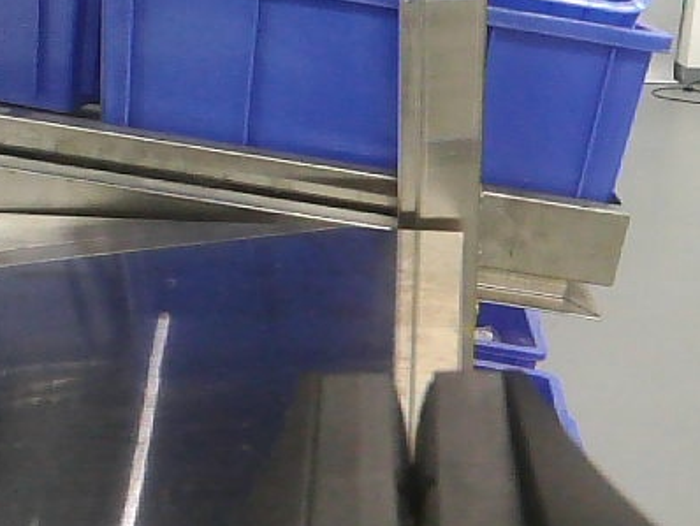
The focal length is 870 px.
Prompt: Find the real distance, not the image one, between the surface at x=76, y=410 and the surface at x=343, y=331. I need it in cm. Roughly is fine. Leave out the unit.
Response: 15

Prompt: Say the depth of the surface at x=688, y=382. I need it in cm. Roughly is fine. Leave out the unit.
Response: 190

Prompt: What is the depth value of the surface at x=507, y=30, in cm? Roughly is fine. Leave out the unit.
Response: 66

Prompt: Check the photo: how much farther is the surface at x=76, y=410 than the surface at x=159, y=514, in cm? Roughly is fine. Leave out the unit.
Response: 7

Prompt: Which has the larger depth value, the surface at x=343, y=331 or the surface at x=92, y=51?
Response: surface at x=92, y=51

